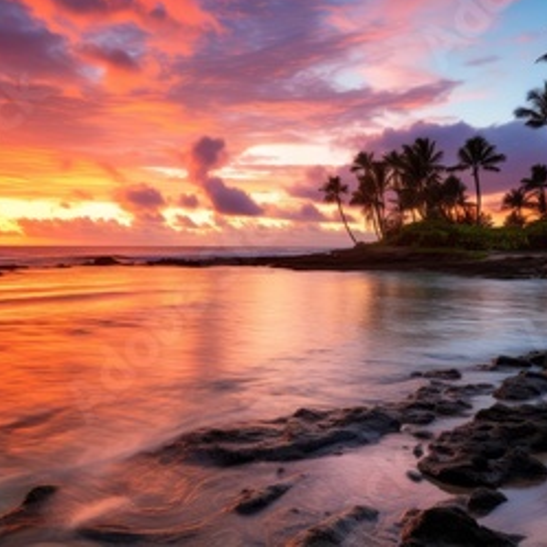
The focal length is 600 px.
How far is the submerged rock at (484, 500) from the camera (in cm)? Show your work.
Endpoints: (466, 500), (507, 500)
Real span ~ 30.0 cm
Apparent span = 507 - 466 = 41 px
Distance = focal length * real span / apparent span = 600 * 30.0 / 41 = 439.0 cm
